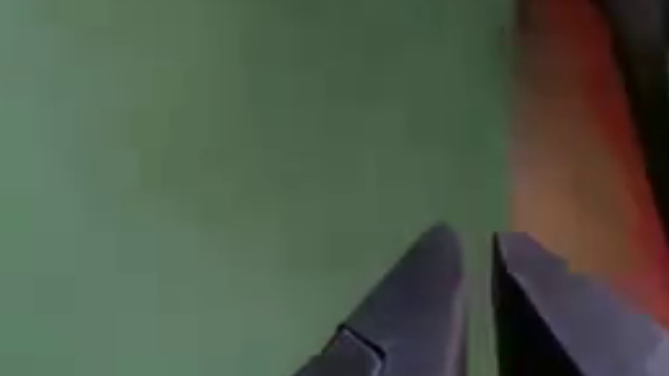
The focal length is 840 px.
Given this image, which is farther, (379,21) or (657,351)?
(379,21)

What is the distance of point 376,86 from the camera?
266mm

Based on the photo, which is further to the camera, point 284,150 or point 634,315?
point 284,150

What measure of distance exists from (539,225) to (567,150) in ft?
0.10

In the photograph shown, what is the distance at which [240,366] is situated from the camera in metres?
0.23

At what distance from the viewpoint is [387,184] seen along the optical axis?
25.6 centimetres

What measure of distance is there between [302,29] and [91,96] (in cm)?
6.8

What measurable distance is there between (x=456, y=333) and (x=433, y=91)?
203 millimetres

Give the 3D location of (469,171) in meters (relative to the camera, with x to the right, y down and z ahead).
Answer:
(0.044, -0.006, 0.267)

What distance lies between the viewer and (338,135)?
257mm

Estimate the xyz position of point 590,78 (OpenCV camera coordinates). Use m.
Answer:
(0.093, -0.040, 0.294)

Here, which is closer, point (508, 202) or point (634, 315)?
point (634, 315)

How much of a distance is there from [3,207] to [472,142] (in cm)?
13.9

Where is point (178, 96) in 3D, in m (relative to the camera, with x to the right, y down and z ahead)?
(-0.044, -0.027, 0.245)

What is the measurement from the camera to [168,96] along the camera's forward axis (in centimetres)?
24.4

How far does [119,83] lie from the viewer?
0.24 m

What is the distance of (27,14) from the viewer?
23.9 cm

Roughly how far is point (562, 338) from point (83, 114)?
18.6 cm

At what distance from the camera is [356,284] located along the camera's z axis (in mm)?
243

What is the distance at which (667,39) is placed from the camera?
223mm
